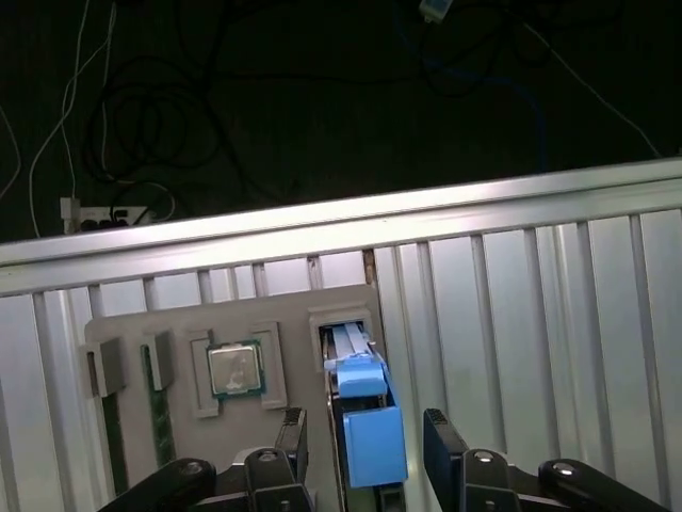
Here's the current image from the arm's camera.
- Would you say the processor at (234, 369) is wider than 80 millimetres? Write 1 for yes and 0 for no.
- 0
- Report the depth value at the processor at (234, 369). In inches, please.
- Roughly 11 inches.
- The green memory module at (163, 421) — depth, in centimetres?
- Roughly 28 centimetres.
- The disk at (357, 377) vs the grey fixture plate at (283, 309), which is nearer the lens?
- The disk.
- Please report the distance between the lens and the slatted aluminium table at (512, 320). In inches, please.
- Roughly 12 inches.
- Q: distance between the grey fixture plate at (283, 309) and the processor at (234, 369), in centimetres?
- Roughly 5 centimetres.
